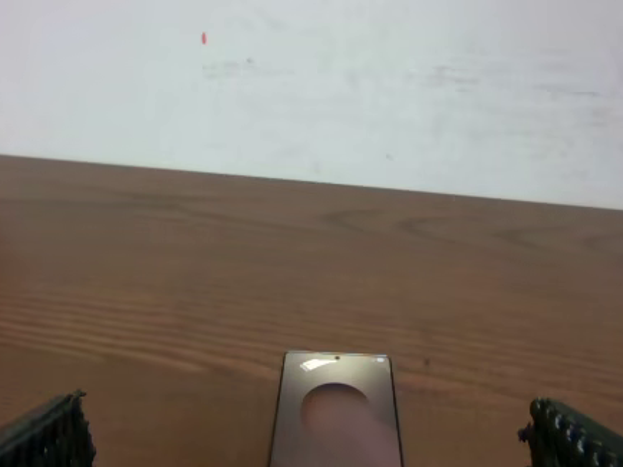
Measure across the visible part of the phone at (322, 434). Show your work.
True size ≈ 7.7 cm
Edges: (273, 434), (398, 434)
Size in the image = 398 − 273 = 125 px
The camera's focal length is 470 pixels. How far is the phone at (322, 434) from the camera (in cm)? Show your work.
Depth = focal length × true size ÷ size in the image = 470 × 7.7 ÷ 125 = 29.0 cm
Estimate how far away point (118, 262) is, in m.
0.43
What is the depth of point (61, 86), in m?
0.58
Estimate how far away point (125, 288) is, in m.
0.40
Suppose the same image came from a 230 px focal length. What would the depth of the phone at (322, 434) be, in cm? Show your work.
Depth = focal length × true size ÷ size in the image = 230 × 7.7 ÷ 125 = 14.2 cm
